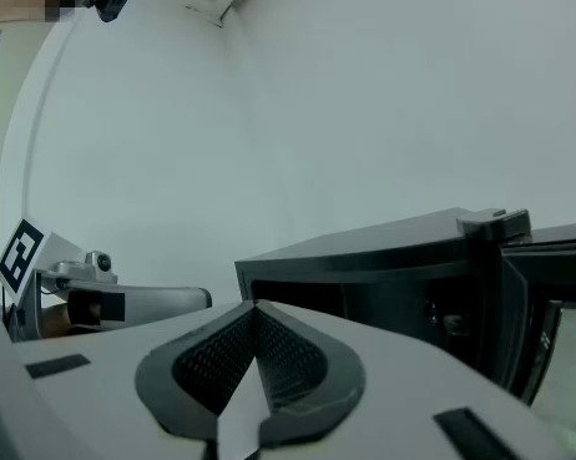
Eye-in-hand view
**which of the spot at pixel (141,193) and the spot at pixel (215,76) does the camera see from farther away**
spot at pixel (215,76)

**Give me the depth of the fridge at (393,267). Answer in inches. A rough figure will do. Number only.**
7

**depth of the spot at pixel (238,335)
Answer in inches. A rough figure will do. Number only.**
4

